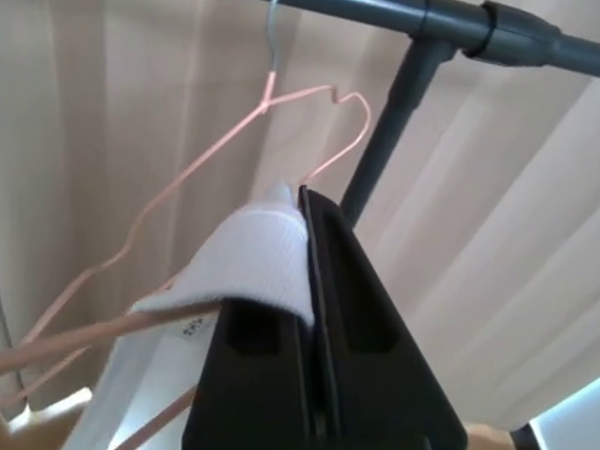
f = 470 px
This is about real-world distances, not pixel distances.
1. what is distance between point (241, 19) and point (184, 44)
Approximately 2.8 in.
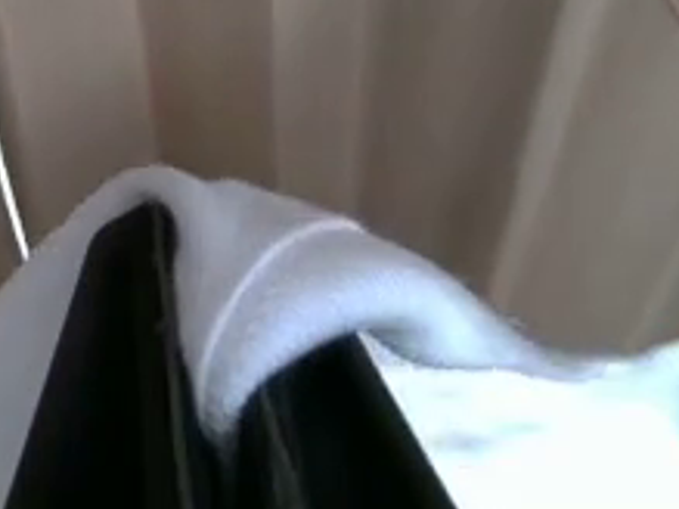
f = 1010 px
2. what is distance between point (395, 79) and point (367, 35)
Approximately 1.9 in.
